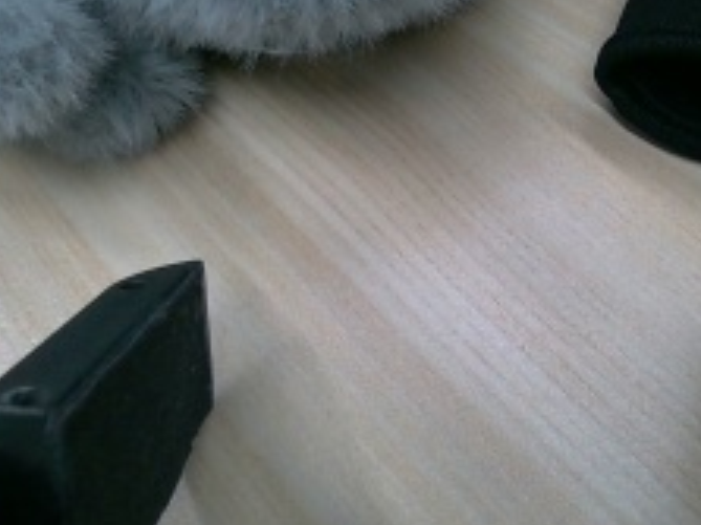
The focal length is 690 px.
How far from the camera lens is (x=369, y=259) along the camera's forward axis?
0.11m

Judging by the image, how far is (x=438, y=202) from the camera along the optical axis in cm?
11.8

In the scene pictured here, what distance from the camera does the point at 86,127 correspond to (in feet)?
0.41

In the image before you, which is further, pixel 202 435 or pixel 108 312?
pixel 202 435

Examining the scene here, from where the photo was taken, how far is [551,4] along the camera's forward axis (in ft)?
0.45

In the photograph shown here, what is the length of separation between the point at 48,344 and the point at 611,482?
74mm

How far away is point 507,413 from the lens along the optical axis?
0.329 feet

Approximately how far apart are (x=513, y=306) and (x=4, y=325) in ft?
0.27

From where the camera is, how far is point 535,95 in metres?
0.13

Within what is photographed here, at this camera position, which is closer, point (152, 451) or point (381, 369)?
point (152, 451)

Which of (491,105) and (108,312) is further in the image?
(491,105)

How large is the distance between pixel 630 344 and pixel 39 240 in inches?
3.91

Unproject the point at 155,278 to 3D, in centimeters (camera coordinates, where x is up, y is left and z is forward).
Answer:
(-0.2, 2.3, 8.3)

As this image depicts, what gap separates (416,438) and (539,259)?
0.118ft

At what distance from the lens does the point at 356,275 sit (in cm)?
11.3

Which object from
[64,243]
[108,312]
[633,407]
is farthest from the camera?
[64,243]

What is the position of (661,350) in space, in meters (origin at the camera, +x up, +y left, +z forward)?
(-0.014, -0.048, 0.102)

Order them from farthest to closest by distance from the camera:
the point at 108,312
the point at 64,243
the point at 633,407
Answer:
the point at 64,243 > the point at 633,407 > the point at 108,312

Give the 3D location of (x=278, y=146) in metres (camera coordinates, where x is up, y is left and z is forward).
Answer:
(0.021, 0.013, 0.127)

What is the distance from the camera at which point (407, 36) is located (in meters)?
0.14

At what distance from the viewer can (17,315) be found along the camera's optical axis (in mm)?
115

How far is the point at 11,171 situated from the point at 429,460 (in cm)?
9.0
